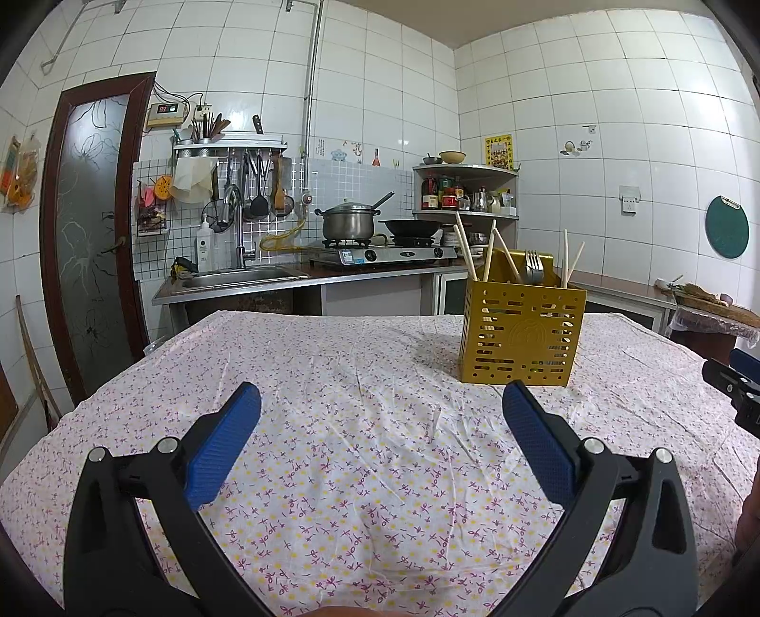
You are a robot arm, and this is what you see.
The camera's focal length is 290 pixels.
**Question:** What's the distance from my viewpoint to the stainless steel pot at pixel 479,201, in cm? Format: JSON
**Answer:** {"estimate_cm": 183.6}

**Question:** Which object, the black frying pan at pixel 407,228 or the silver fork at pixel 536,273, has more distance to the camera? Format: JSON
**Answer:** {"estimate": "black frying pan"}

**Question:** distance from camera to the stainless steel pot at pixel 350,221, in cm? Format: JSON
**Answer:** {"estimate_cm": 130.8}

